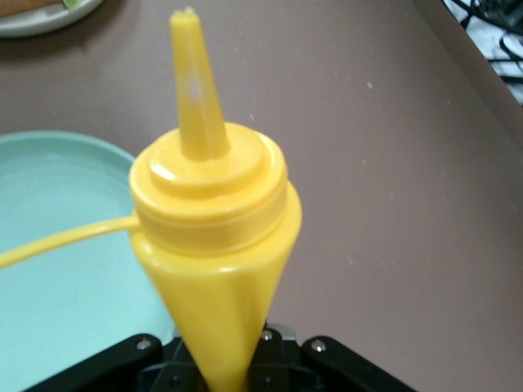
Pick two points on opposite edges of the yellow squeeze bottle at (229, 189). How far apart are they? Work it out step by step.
Actual size ≈ 4.8 cm
Opposite edges: (131, 243), (283, 160)
Apparent size = √((283 - 131)² + (243 - 160)²) = 173 px
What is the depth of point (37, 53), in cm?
27.1
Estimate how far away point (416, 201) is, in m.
0.278
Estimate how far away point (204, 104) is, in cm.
8.4
